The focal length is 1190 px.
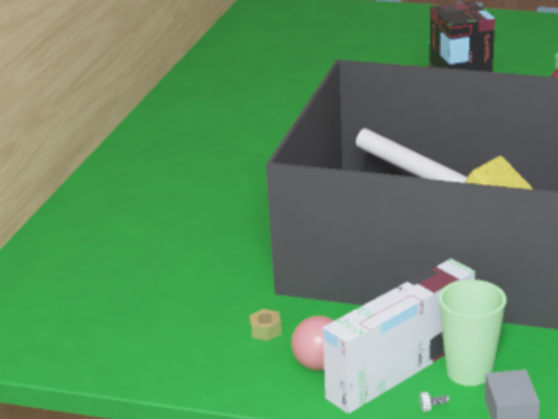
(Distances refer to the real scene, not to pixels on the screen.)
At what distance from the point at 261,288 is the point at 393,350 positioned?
0.807ft

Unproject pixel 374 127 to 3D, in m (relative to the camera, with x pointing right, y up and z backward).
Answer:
(0.126, 0.108, -1.569)

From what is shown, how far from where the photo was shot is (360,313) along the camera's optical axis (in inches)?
46.43

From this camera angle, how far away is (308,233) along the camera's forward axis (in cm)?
132.4

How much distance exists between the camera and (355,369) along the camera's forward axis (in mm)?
1165

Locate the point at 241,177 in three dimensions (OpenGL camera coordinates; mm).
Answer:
(-51, 44, -1637)

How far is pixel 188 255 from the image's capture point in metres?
1.466

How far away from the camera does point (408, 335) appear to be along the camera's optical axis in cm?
120.2

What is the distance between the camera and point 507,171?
56.78 inches

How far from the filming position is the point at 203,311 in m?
1.357

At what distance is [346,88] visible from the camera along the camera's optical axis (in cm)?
155.3

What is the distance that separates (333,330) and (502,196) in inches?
9.24

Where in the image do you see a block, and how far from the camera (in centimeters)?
(511,401), 113.3 centimeters

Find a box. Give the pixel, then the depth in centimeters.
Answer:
(388, 338), 118.1 centimeters

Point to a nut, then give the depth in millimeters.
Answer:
(264, 324), 1299 millimeters
